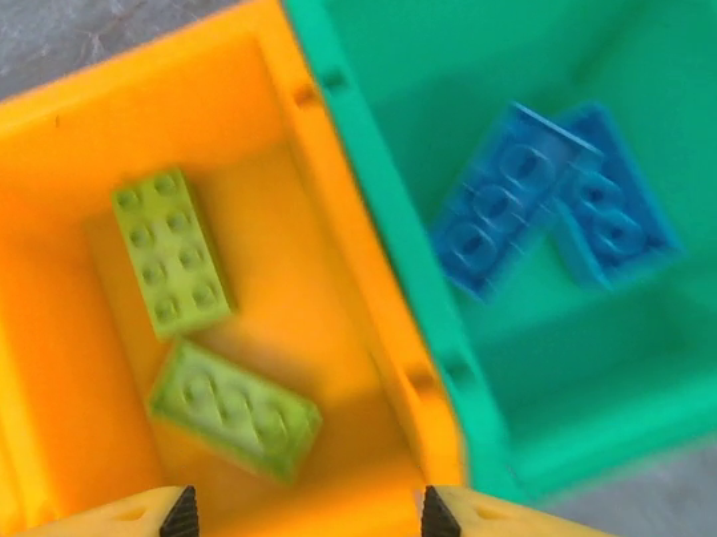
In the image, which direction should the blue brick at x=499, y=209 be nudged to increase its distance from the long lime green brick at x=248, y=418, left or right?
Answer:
right
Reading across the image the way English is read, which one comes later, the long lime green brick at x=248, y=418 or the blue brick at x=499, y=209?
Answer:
the blue brick
